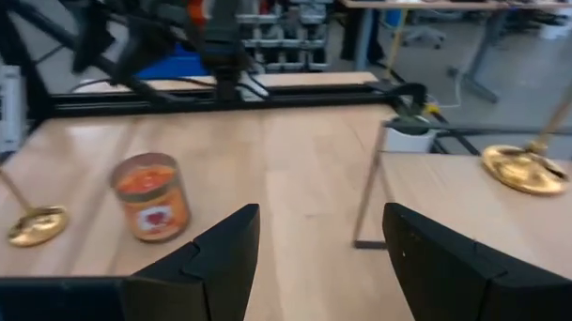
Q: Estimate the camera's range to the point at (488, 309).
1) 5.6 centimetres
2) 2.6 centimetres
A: 1) 5.6 centimetres
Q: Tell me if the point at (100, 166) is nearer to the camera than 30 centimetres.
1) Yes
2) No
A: 2) No
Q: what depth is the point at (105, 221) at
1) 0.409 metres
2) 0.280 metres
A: 1) 0.409 metres
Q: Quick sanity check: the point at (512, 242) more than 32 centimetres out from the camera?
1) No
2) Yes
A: 1) No
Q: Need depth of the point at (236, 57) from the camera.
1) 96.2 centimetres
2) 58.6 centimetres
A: 2) 58.6 centimetres
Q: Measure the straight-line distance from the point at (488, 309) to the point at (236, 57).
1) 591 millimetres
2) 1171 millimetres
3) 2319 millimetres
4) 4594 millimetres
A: 1) 591 millimetres
